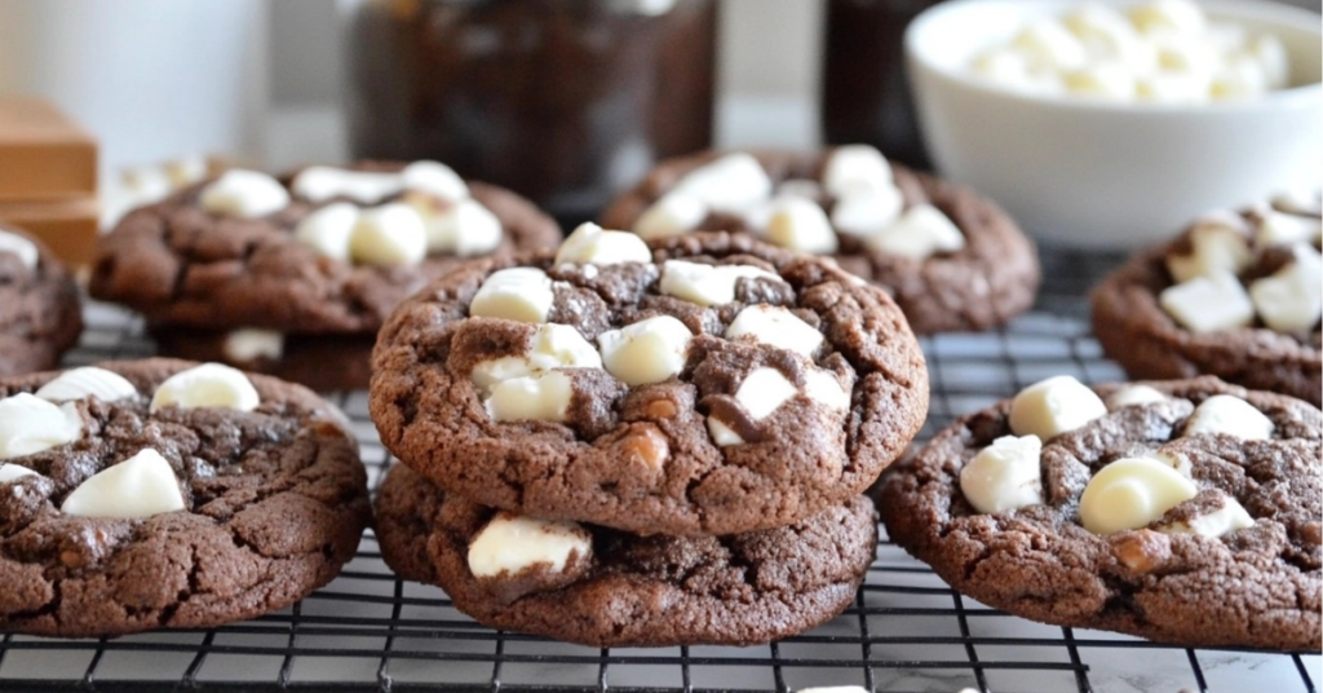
- Where along the depth axis is the cookie with white chunks at (653, 383), counting from the camera, in meters?
- 0.333 meters
- distance camera the white chocolate chip at (127, 489)
(in meters)
- 0.331 meters
- What's the z-distance of the point at (256, 546) from the camera, in meters?
- 0.330 meters
- distance from camera to the point at (625, 410), in meters?
- 0.328 meters
- How far does the point at (485, 431) lie from the point of view of this shot, in meters?
- 0.325 meters
- Depth reading at the point at (136, 435), in meters?
- 0.350 meters
